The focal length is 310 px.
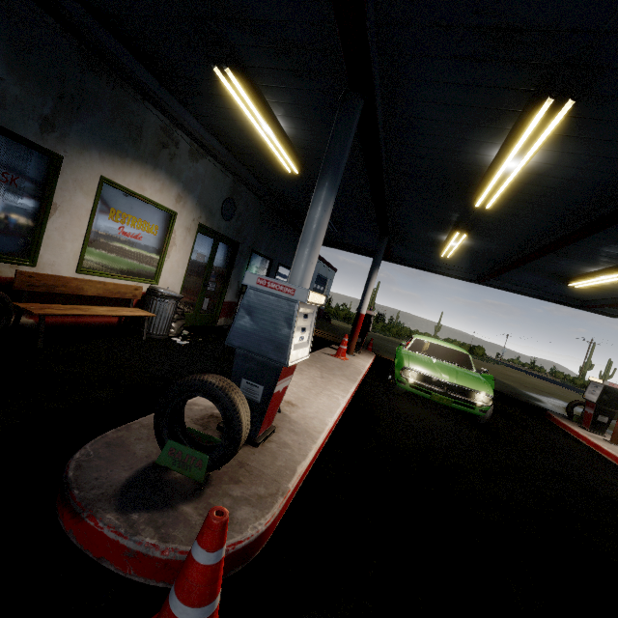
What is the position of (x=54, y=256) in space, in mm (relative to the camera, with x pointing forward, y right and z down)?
(4531, -3731, -772)

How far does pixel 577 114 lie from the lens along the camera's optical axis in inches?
128

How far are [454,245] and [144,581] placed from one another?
9334 mm

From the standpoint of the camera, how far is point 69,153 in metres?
4.32

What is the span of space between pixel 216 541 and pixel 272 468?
1.37 m

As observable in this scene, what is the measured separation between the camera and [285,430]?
337 centimetres

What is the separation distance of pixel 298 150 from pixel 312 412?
4.85 meters

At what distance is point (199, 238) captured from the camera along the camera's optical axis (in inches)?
295

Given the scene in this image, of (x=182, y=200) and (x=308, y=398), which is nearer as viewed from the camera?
(x=308, y=398)

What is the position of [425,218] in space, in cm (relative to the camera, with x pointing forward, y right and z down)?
(768, 289, -224)

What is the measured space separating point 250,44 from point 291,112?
1.22m

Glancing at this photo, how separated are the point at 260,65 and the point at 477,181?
3782mm

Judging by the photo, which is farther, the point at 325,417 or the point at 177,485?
the point at 325,417

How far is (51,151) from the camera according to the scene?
13.5 feet

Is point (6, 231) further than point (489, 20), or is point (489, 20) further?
point (6, 231)

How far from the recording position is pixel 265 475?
97.7 inches

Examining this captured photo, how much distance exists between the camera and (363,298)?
31.9ft

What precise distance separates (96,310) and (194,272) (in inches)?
117

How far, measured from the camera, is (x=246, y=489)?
2260 mm

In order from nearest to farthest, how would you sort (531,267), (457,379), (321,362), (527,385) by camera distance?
(457,379) → (321,362) → (531,267) → (527,385)

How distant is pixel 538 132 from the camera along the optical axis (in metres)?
3.51

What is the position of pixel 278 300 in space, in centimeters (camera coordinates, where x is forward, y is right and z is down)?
(271, -27, -7)

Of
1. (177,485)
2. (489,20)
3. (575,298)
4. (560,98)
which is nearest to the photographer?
(177,485)
